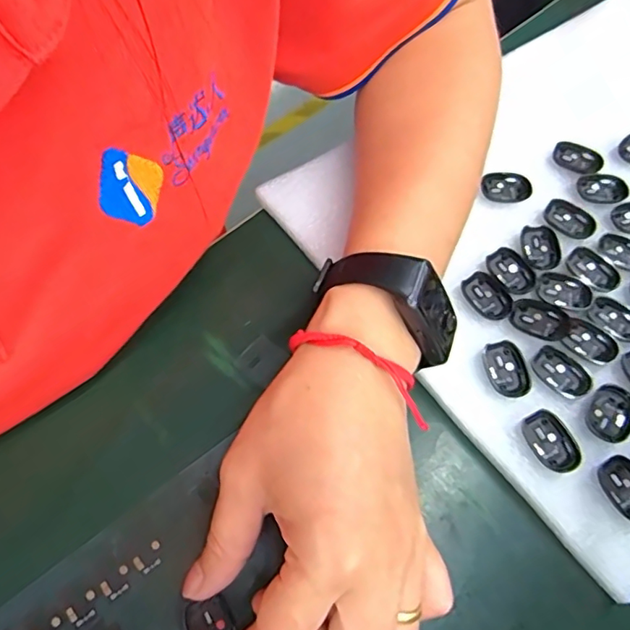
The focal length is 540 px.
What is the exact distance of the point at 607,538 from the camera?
0.785ft

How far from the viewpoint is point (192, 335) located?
0.28 metres

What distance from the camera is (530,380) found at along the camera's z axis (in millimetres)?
267

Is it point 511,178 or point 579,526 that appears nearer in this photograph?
point 579,526

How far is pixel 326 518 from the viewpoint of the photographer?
175 millimetres

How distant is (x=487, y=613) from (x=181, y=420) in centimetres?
15.7

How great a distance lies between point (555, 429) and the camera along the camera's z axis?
0.26 metres

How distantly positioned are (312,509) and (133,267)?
11.6 centimetres

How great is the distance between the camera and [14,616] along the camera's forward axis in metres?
0.21

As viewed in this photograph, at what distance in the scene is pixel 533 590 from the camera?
0.780 ft

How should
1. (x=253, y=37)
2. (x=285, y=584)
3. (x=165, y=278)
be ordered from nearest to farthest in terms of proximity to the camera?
(x=285, y=584)
(x=253, y=37)
(x=165, y=278)

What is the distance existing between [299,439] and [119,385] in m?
0.11

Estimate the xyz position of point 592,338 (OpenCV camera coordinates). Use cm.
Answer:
(13.7, 1.2, 28.3)

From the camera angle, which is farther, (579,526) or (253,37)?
(579,526)

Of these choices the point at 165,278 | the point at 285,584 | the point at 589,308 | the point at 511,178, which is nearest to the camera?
the point at 285,584

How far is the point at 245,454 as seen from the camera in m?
0.20

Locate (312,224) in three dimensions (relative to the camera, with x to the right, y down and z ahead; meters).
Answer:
(-0.002, -0.050, 0.303)

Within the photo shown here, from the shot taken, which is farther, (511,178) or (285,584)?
(511,178)

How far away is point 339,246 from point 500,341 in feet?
0.31

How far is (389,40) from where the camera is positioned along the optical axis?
0.856ft

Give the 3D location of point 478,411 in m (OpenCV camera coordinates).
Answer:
(0.076, 0.045, 0.262)

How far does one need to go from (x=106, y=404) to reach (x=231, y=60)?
16.3 cm

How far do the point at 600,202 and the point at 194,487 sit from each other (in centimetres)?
27.1
